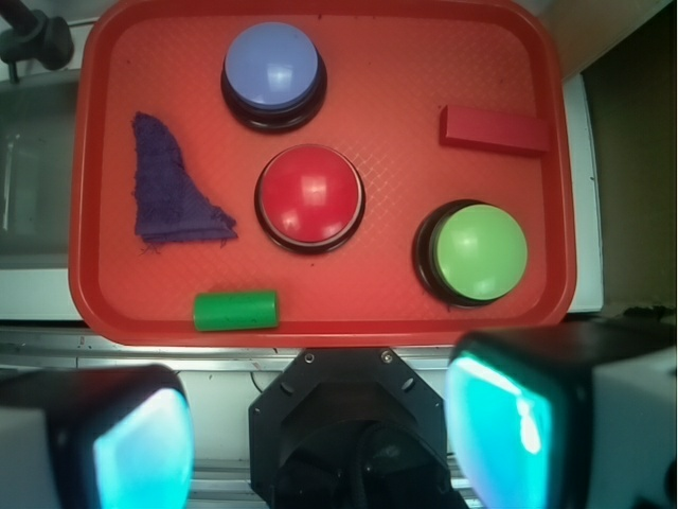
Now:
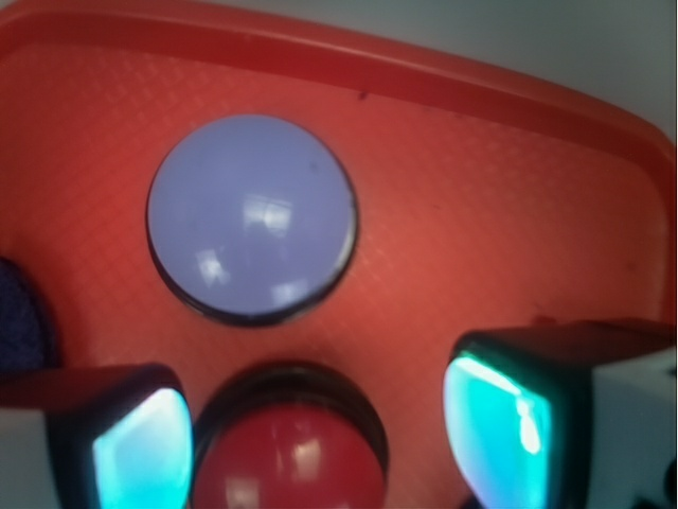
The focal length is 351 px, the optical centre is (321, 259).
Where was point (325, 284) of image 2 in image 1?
[310, 91]
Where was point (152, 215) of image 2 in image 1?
[227, 73]
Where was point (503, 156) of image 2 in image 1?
[404, 33]
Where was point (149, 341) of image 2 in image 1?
[230, 153]
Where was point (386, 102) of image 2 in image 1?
[333, 18]
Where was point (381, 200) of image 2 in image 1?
[339, 66]
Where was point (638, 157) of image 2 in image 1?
[493, 18]
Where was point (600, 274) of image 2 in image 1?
[480, 86]
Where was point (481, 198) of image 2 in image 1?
[395, 56]
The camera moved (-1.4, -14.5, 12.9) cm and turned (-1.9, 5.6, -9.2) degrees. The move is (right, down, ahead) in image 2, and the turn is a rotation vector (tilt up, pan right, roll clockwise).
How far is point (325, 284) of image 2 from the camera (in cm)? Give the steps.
Match in image 1: (310, 91)
Lens distortion: small
With the camera's turn undone = (310, 91) rotated by (1.9, -5.6, 9.2) degrees = (304, 73)
Shift in y = 73 − 284 = -211 px
Pixels from centre = 73 − 259 = -186 px
Depth = (focal length × move down − pixels from centre × move ahead) / shift = (351 × (-14.5) − (-186) × 12.9) / (-211) = (-5089.5 − (-2399.4)) / (-211) = -2690.1 / (-211) = 12.7 cm
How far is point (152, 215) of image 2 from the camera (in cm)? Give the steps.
Match in image 1: (227, 73)
Lens distortion: small
With the camera's turn undone = (227, 73) rotated by (1.9, -5.6, 9.2) degrees = (221, 36)
Shift in y = 36 − 215 = -179 px
Pixels from centre = 36 − 259 = -223 px
Depth = (focal length × move down − pixels from centre × move ahead) / shift = (351 × (-14.5) − (-223) × 12.9) / (-179) = (-5089.5 − (-2876.7)) / (-179) = -2212.8 / (-179) = 12.4 cm
